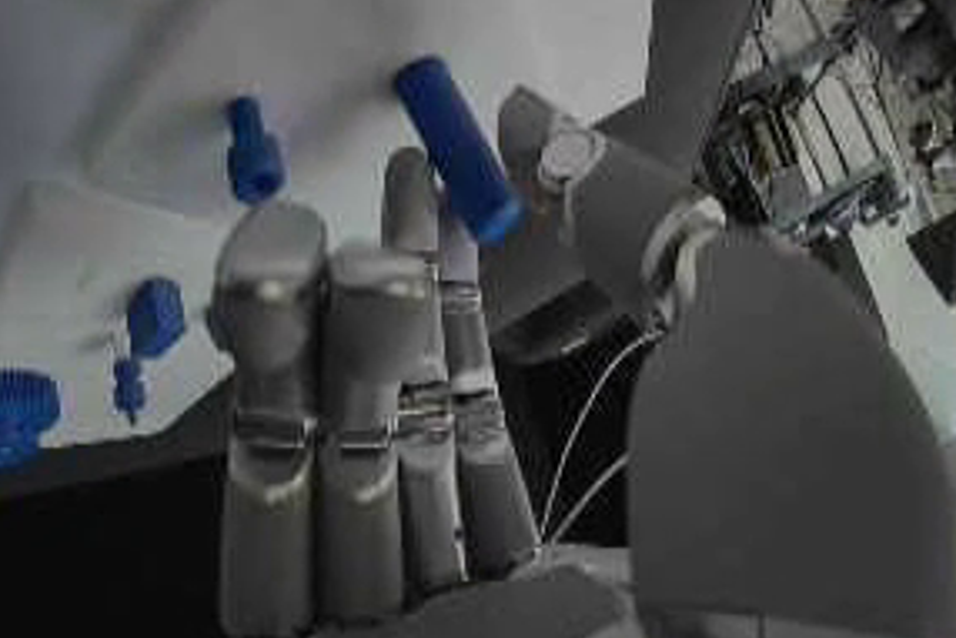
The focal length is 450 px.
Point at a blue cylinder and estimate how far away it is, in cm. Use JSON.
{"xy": [476, 188], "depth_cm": 11.4}
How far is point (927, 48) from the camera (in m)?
1.609
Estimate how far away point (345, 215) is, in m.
0.175
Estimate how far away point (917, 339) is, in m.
2.643
